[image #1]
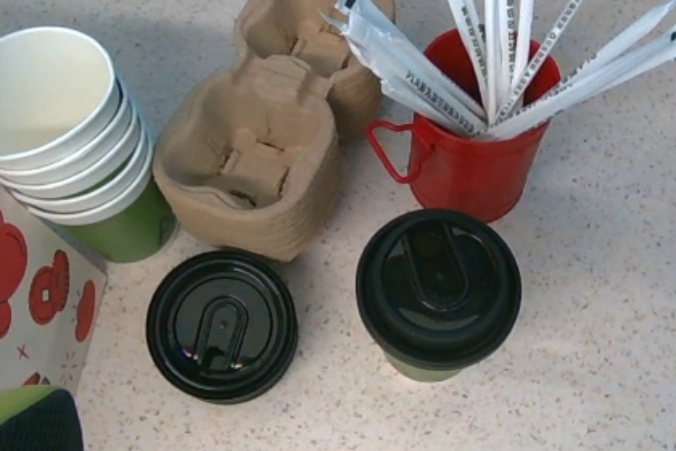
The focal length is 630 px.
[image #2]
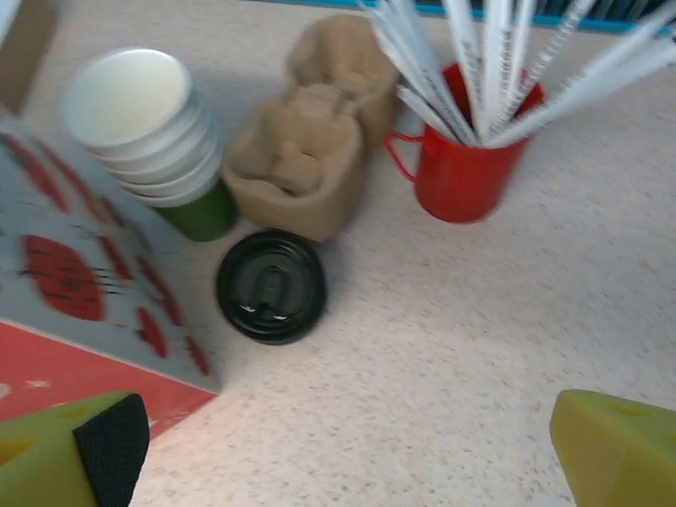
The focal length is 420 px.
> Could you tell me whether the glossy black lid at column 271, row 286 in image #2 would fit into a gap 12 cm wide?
yes
